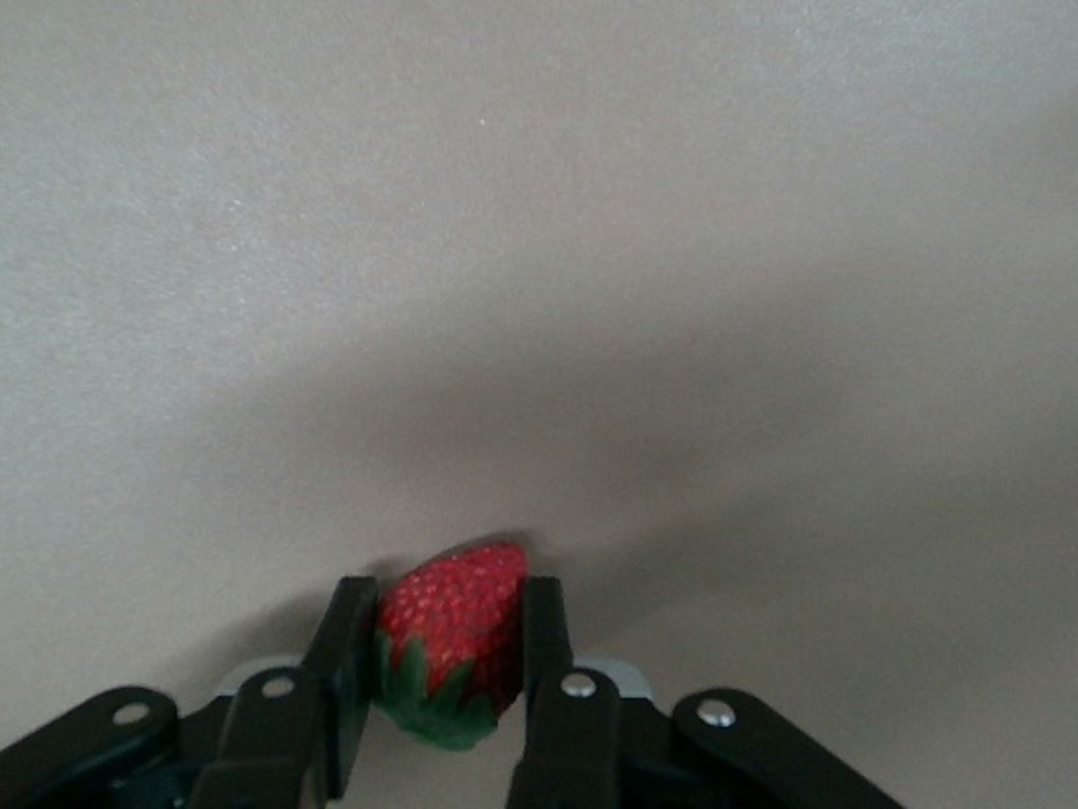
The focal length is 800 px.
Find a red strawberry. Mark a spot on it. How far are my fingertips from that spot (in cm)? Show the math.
Where the fingertips would meet: at (446, 625), depth ≈ 16.4 cm
Red strawberry: at (451, 620), depth ≈ 14.3 cm
Forward = object depth - fingertip depth = 14.3 - 16.4 = -2.1 cm
Right of the fingertips ≈ 0.2 cm
Down from the fingertips ≈ -0.9 cm
Distance = √(forward² + right² + down²) = √((-2.1)² + 0.2² + (-0.9)²) = 2.3 cm
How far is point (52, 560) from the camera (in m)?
0.158
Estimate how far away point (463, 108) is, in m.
0.168
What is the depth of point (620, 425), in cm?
17.2
